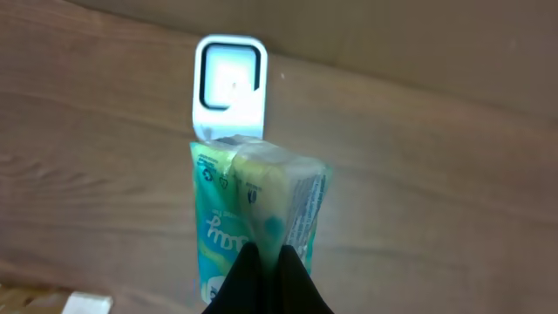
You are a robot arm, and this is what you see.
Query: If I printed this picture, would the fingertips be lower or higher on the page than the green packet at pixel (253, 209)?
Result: In the picture, the fingertips appear lower than the green packet at pixel (253, 209).
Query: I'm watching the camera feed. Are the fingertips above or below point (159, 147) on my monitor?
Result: The fingertips appear below point (159, 147) in the photo.
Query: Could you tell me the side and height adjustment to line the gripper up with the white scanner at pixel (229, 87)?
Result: Jog 6.0 centimetres left and 0.2 centimetres up.
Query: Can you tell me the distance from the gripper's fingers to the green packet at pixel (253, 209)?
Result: Looks like 2.0 centimetres.
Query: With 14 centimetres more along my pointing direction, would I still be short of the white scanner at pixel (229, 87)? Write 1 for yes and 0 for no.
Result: 1
